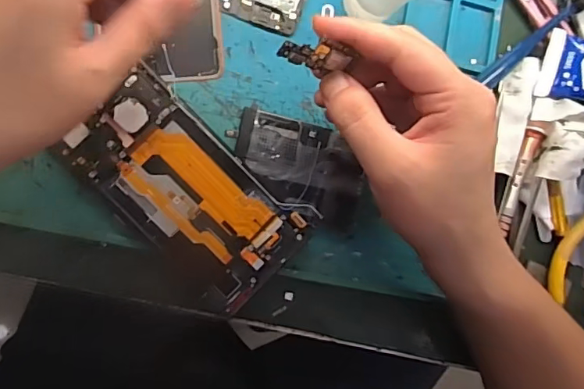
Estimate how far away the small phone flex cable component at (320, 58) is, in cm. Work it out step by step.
Edges: (277, 55), (355, 54)
Real span: about 3.9 cm
Span in pixels = sqrt((355 - 277)^2 + (55 - 54)^2) = 78 px
Focal length: about 490 px
Depth = focal length * real span / span in pixels = 490 * 3.9 / 78 = 24.5 cm
